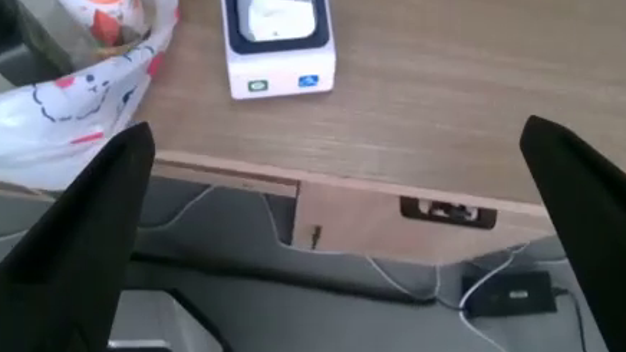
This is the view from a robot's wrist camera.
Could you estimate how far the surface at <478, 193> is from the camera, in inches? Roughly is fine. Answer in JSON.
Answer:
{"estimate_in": 17}
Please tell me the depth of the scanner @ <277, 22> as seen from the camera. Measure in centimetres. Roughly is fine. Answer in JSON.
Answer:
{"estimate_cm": 40}
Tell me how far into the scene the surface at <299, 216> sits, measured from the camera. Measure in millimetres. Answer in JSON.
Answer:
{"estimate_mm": 680}
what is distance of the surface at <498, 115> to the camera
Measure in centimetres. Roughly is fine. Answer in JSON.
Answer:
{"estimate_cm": 46}
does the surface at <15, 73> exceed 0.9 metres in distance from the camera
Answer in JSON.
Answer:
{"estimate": false}
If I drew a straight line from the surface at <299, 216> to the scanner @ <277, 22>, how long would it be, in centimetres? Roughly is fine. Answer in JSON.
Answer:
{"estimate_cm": 34}
